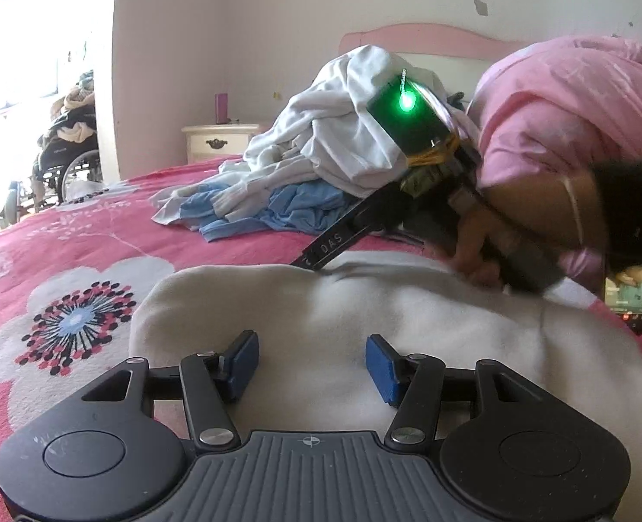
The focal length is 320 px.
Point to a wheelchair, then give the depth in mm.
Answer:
(65, 155), 1464 mm

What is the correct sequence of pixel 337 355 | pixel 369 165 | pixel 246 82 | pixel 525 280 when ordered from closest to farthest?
1. pixel 337 355
2. pixel 525 280
3. pixel 369 165
4. pixel 246 82

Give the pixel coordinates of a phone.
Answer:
[629,293]

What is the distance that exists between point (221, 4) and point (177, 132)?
0.94 meters

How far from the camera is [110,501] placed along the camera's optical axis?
3.5cm

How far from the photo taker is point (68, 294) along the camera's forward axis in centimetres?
26.8

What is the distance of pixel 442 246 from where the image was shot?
215 mm

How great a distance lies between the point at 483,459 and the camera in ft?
0.16

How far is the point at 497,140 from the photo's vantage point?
0.32 meters

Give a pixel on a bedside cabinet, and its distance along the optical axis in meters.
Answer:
(220, 142), 1.454 meters

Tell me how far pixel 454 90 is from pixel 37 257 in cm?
140.7

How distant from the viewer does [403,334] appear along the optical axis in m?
0.16

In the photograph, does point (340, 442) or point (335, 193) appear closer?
point (340, 442)

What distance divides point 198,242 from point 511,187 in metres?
0.35

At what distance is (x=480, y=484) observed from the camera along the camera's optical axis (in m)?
0.04

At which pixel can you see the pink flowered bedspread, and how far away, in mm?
[95, 241], 383 mm

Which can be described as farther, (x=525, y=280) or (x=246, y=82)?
(x=246, y=82)

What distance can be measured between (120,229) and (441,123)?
45.9cm

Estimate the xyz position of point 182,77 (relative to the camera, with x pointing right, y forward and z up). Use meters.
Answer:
(-0.783, 1.499, 1.056)

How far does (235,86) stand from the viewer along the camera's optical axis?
175.0 cm

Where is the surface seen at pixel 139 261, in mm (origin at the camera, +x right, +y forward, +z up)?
(-215, 339, 0)

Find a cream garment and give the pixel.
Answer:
(354, 310)
